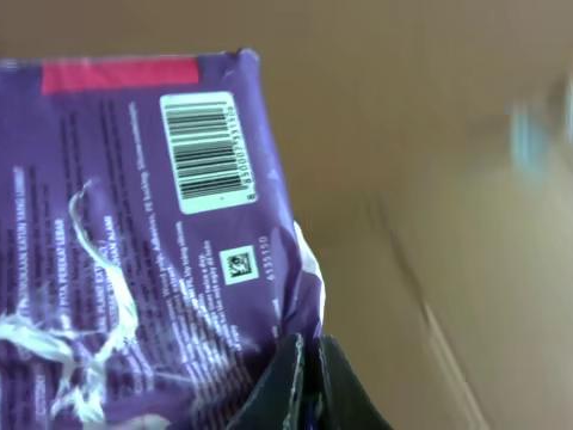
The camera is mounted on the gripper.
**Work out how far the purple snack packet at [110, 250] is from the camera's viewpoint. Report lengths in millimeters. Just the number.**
82

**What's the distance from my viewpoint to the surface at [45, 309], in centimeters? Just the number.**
8

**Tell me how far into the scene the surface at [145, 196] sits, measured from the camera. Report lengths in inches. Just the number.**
3

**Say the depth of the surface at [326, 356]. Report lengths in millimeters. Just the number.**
78

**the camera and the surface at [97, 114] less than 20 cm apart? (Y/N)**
Y

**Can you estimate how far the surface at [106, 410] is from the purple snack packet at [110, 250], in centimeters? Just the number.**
3

